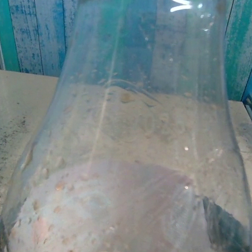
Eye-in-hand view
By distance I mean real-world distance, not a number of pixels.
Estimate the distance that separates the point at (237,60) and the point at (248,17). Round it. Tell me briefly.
I get 10 cm.
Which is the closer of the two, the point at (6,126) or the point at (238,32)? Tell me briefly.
Should be the point at (6,126).
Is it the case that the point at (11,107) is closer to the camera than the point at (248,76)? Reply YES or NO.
YES
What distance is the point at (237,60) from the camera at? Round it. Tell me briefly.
Maybe 60 cm.
